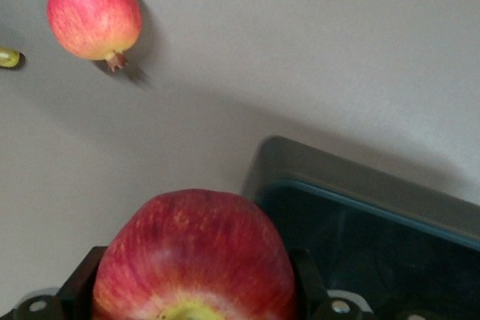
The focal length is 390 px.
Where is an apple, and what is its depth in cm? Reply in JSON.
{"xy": [195, 283], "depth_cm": 11.8}
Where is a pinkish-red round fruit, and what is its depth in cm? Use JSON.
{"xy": [92, 6], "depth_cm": 30.5}
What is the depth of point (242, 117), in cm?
38.9
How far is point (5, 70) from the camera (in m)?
0.385
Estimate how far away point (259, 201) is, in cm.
22.8
